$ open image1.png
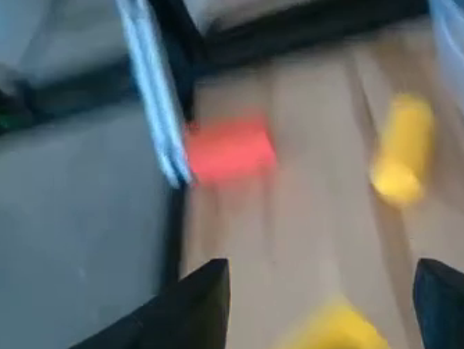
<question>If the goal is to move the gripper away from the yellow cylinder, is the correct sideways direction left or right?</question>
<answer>Left</answer>
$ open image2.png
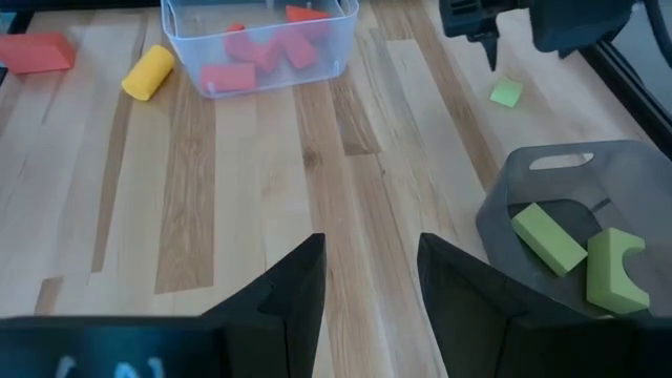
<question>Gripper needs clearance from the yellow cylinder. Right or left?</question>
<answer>Right</answer>
